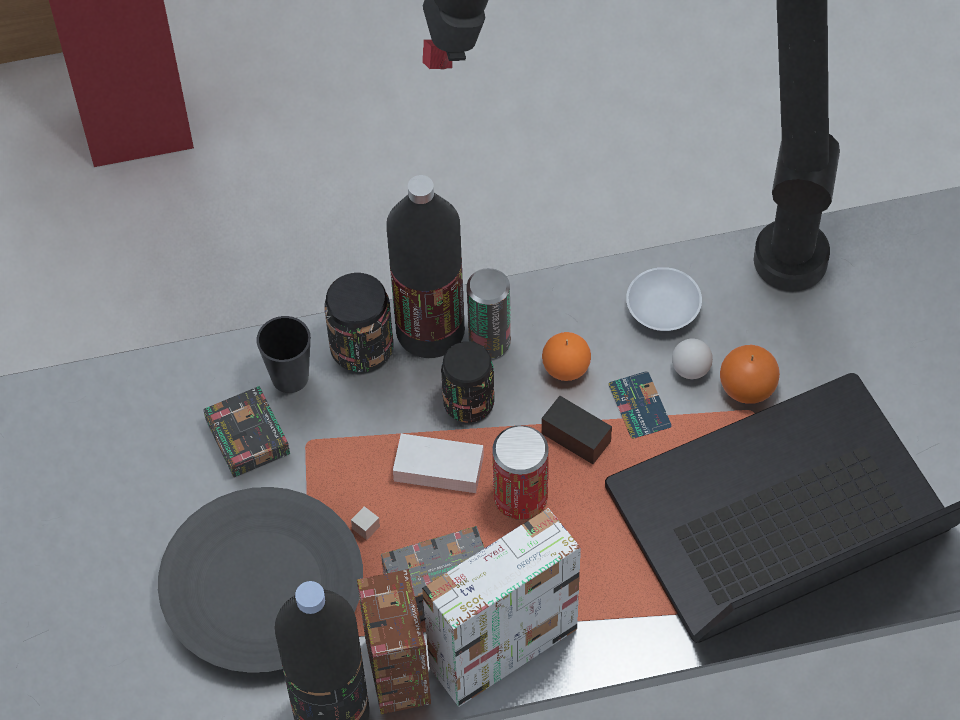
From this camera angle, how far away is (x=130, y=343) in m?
3.941

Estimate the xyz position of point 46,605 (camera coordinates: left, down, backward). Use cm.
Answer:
(51.6, 29.2, -274.1)

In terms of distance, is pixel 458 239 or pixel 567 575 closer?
pixel 567 575

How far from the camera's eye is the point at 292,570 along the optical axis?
2.753 metres

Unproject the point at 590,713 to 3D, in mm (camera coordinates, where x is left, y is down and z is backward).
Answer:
(-171, 548, -3572)

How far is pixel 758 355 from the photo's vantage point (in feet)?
9.274

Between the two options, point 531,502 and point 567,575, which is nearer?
point 567,575

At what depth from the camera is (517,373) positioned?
2897mm

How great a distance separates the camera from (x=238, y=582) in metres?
2.746

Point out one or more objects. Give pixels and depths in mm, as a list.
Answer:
- cube (365, 523): 2762 mm
- bowl (664, 299): 2946 mm

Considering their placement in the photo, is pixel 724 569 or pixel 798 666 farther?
pixel 798 666

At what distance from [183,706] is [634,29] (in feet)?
6.579

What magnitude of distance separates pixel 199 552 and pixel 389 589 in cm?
31.1

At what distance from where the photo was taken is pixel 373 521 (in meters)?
2.763

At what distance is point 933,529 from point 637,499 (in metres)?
0.358

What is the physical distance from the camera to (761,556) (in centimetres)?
274.1

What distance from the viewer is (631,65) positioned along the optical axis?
4.236m

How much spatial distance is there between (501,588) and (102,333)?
1624mm
